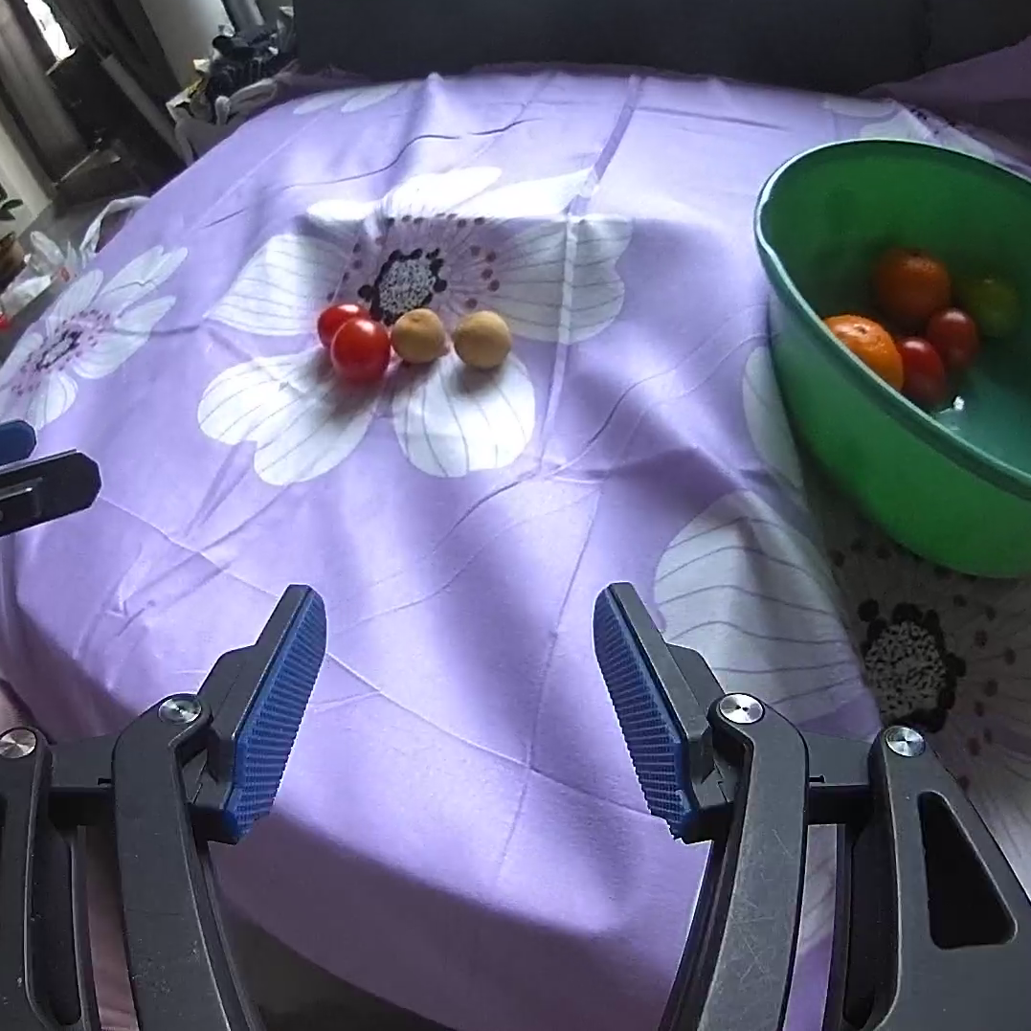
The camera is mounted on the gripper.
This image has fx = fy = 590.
Q1. Which way, left or right in the camera's view, would the fruit at 858,333 move if kicked on the side turned toward the tomato at 358,350?
A1. right

Q2. If someone said the fruit at 858,333 is to the right of the tomato at 358,350 in this photo, would they be wrong?
A2. no

